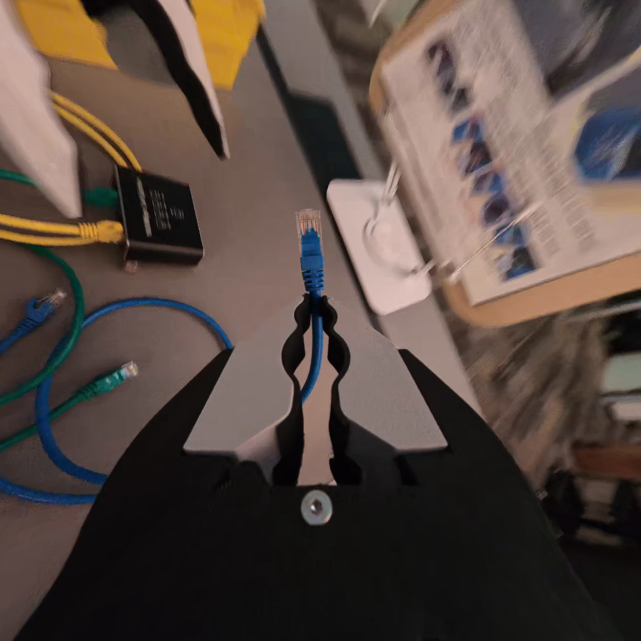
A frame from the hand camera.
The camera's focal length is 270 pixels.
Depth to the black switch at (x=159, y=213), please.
Along the camera's viewing axis, the black switch at (x=159, y=213) is 24.5 cm out.
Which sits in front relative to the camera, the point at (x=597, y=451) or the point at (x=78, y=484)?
From the camera's viewpoint, the closer of the point at (x=597, y=451) and the point at (x=78, y=484) is the point at (x=78, y=484).
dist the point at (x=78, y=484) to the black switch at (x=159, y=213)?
The distance from the point at (x=78, y=484) to the black switch at (x=159, y=213) is 22.6 cm.
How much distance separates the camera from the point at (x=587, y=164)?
From the viewpoint of this photo, the point at (x=587, y=164) is 23.5 cm away.
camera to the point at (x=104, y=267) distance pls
Measured from the camera, the point at (x=104, y=267) is 24.4 cm away.
